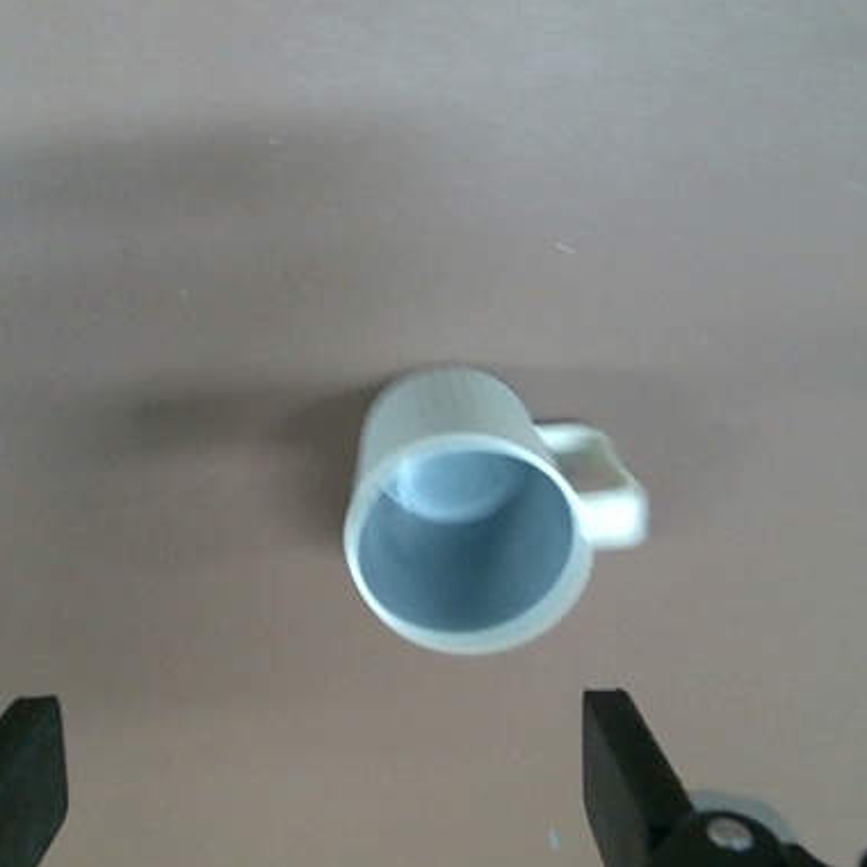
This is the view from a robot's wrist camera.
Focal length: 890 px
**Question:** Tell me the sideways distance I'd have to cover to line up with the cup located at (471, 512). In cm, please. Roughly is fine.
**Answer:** right 5 cm

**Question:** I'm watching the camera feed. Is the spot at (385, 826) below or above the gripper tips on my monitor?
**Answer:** below

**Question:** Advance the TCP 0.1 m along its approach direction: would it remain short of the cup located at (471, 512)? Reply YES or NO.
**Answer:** YES

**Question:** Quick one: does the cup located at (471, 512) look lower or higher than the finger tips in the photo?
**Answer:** higher

